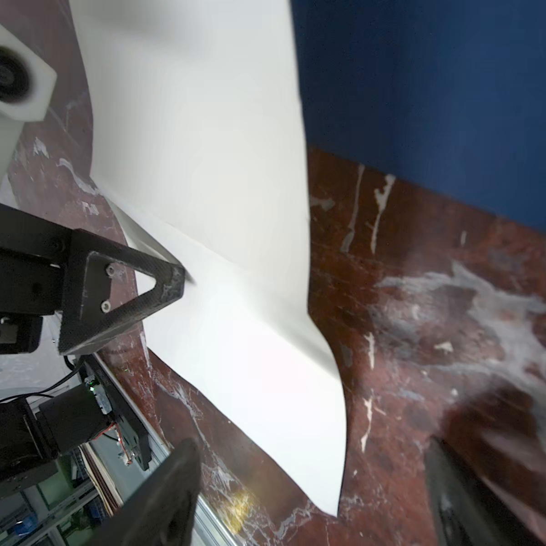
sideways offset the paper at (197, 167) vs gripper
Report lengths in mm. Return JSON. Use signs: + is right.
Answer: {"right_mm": -53}
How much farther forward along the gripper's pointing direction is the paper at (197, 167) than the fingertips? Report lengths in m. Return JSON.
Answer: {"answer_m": 0.083}
